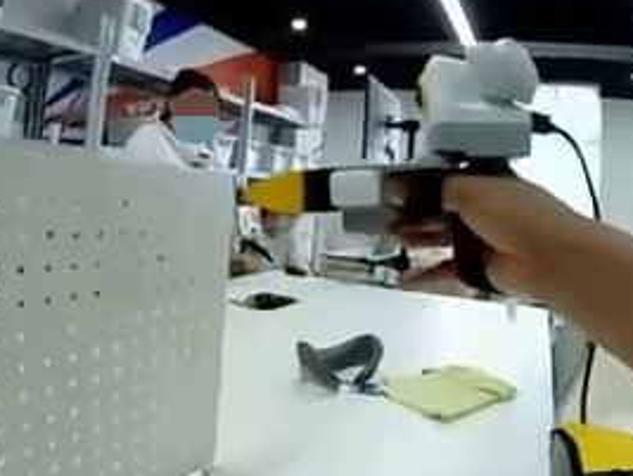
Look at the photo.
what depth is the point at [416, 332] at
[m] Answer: 1.374 m
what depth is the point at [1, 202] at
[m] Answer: 0.298 m
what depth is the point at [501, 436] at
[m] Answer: 0.729 m
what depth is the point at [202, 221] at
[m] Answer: 0.512 m
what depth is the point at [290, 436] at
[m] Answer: 0.702 m
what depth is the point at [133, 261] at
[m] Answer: 0.426 m
